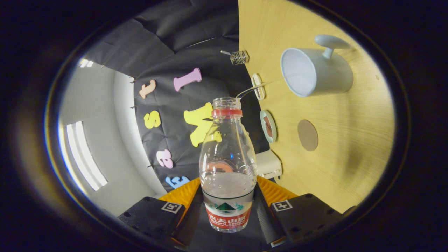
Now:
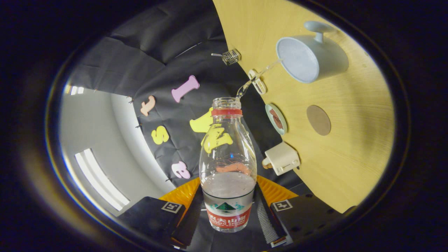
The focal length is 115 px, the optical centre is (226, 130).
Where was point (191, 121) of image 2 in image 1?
[185, 111]
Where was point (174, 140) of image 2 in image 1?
[165, 127]
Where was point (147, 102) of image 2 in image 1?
[147, 85]
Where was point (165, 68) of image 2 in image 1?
[173, 56]
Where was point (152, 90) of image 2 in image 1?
[155, 74]
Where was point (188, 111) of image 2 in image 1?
[184, 101]
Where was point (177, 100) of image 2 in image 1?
[177, 89]
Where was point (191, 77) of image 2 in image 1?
[196, 69]
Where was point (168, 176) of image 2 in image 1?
[151, 162]
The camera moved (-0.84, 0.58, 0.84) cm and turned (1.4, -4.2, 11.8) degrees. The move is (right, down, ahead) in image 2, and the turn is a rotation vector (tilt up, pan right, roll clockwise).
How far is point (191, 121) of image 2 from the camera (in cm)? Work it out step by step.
In image 1: (185, 111)
Lens distortion: small
Without the rotation = (185, 111) rotated by (-1.4, 4.2, -11.8) degrees = (192, 122)
Disparity in x = 192 - 191 = 1 px, too small to triangulate
Depth by eye: about 97.5 cm
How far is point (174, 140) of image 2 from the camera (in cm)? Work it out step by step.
In image 1: (165, 127)
Lens distortion: too large to triangulate
Depth by eye: about 107.5 cm
